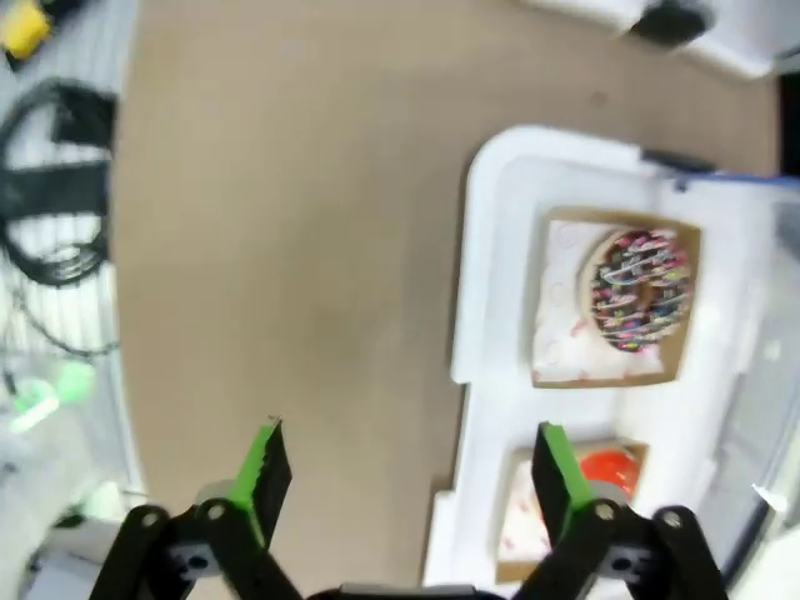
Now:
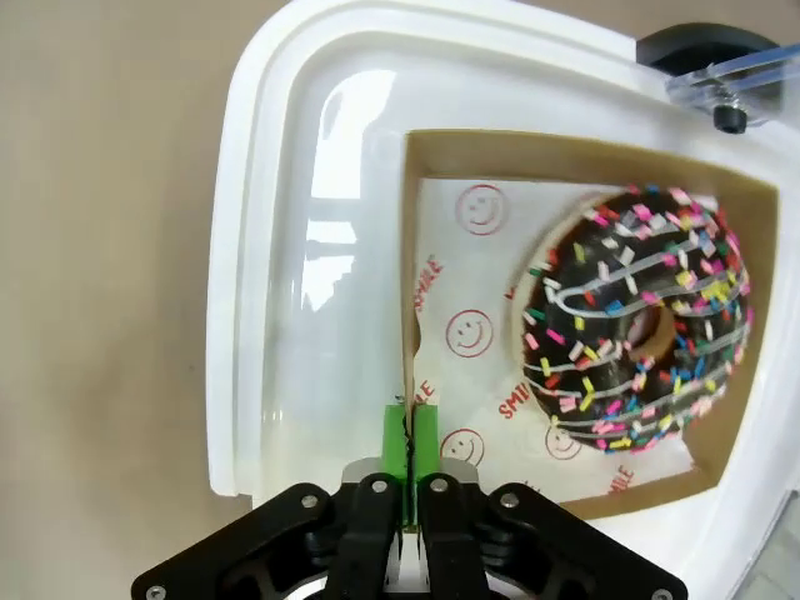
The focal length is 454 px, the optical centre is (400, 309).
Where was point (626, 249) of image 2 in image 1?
[635, 256]
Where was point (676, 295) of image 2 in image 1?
[655, 277]
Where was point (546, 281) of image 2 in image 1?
[600, 269]
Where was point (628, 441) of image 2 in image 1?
[635, 344]
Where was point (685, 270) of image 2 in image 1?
[658, 266]
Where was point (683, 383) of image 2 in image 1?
[658, 317]
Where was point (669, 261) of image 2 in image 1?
[652, 262]
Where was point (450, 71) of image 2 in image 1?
[557, 171]
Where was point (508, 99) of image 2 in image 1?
[580, 184]
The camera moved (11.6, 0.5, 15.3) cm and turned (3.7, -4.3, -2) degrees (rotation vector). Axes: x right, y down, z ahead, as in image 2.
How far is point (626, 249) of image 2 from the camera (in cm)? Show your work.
Same point in image 1: (635, 256)
Lens distortion: too large to triangulate
Estimated depth: about 11.9 cm
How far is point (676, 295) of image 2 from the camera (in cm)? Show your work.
Same point in image 1: (655, 277)
Lens distortion: too large to triangulate
Estimated depth: about 12.3 cm
